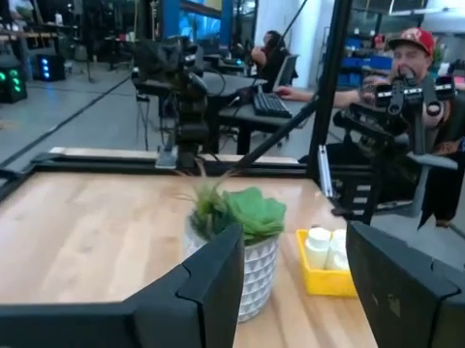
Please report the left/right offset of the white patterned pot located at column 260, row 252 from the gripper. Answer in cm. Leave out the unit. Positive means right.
-1.6
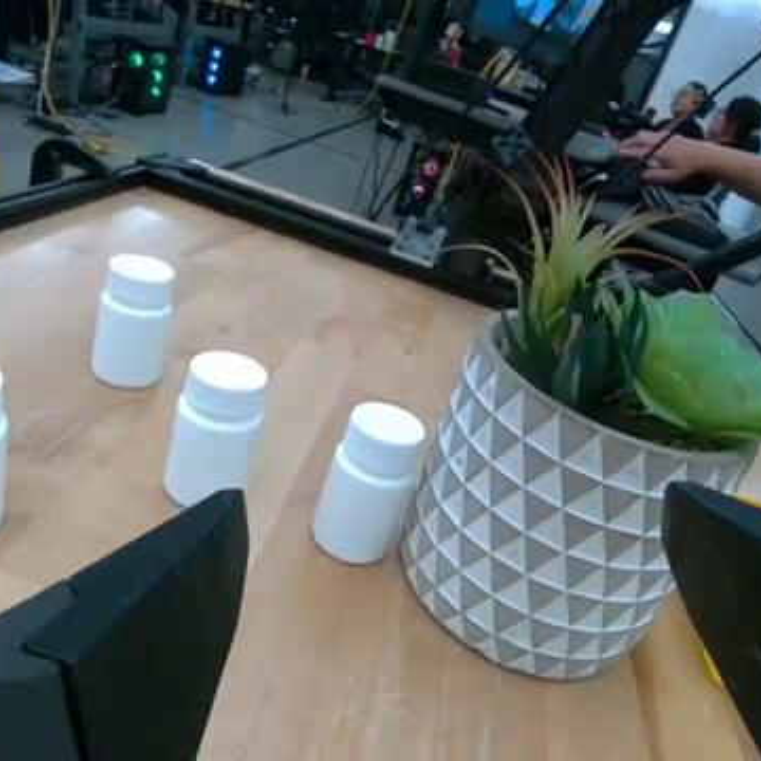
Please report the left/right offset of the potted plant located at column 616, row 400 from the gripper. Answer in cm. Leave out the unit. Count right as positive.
7.6
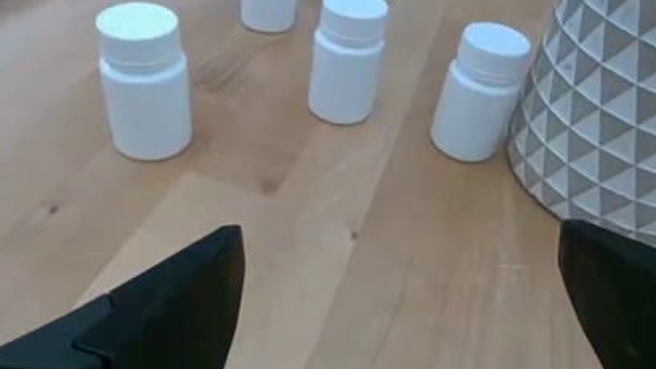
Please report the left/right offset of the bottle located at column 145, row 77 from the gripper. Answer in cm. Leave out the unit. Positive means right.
-10.4
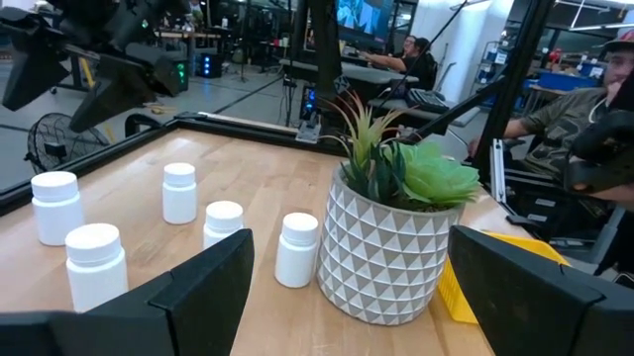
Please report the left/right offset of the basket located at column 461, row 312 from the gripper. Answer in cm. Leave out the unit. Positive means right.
13.6
